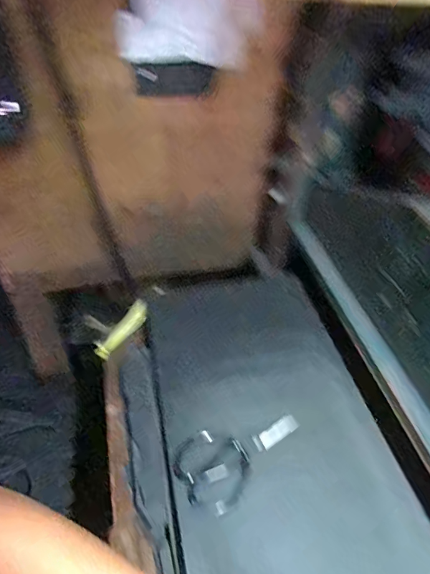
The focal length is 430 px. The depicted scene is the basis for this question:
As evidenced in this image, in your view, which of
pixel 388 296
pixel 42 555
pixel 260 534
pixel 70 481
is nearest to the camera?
pixel 42 555

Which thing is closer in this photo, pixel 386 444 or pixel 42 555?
pixel 42 555

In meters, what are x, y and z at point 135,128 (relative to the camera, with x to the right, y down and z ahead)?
(-0.175, -0.350, 0.945)

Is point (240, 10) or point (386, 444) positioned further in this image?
point (240, 10)

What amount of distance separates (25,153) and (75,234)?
10.04 inches

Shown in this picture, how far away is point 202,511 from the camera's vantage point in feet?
1.831

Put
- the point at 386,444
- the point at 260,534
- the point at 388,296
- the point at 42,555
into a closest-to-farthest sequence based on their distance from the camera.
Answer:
the point at 42,555 → the point at 260,534 → the point at 386,444 → the point at 388,296

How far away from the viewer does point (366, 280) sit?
0.723m

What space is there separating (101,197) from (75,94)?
0.271m

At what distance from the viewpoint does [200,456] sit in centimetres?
60.0

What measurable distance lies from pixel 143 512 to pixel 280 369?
298 mm

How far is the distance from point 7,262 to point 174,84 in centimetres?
61.7

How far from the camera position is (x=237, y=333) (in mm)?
794

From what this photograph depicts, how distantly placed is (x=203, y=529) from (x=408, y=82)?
0.672 m

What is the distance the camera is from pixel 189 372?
2.332 ft

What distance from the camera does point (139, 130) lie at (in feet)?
3.129

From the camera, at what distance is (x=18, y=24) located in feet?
2.490

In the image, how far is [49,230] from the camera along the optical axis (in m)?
1.085

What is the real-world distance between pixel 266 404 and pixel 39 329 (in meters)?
0.831

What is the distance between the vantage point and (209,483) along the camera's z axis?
57.9 centimetres

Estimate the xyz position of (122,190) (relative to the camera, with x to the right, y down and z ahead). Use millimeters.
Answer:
(-234, -243, 1081)

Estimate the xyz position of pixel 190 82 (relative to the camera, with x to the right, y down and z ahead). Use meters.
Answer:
(-0.051, -0.420, 0.880)

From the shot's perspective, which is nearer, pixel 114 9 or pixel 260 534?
pixel 260 534
